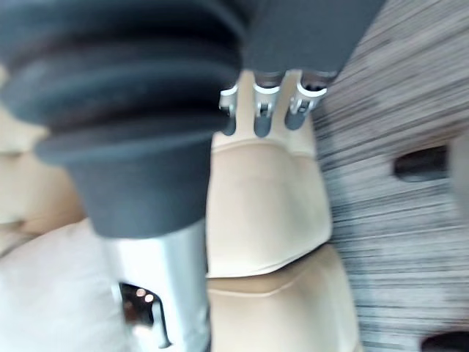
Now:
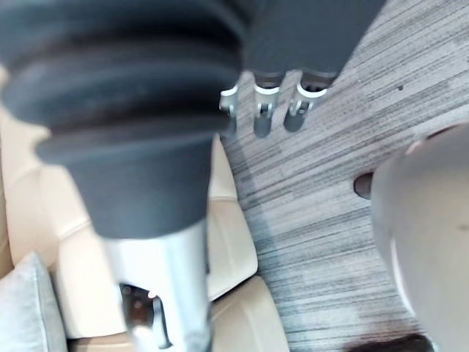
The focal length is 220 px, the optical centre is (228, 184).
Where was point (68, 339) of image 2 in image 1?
hidden
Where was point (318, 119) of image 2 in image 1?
[436, 64]
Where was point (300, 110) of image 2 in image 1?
on the gripper
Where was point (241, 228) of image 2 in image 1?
[320, 189]
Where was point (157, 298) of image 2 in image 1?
moved
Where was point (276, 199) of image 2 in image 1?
[361, 161]
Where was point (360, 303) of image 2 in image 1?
[449, 285]
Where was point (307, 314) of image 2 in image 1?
[379, 289]
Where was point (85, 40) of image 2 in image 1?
on the gripper
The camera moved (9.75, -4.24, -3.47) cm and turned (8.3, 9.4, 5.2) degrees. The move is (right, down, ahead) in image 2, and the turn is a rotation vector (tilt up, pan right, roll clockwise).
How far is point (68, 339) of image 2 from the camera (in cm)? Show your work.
Same point in image 1: hidden, so can't triangulate
Depth ≈ 46.9 cm
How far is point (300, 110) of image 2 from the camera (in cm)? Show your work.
Same point in image 1: it moves with the camera, so can't triangulate
Depth ≈ 13.1 cm
